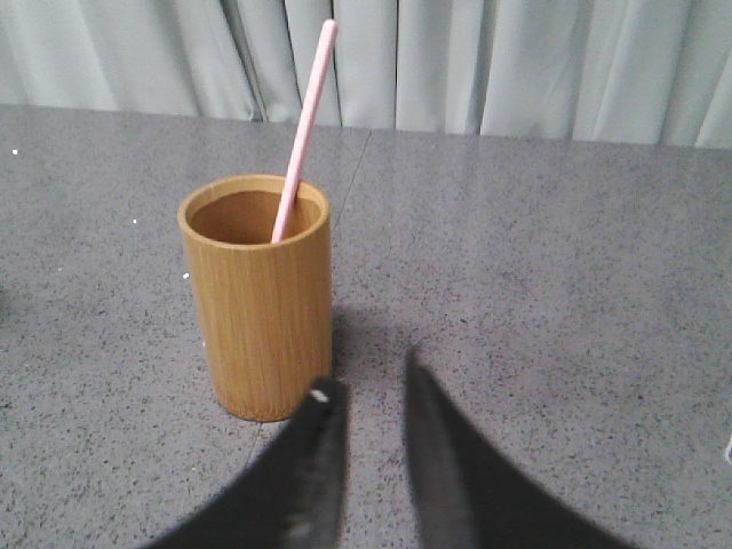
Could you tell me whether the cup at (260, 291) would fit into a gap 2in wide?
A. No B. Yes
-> A.
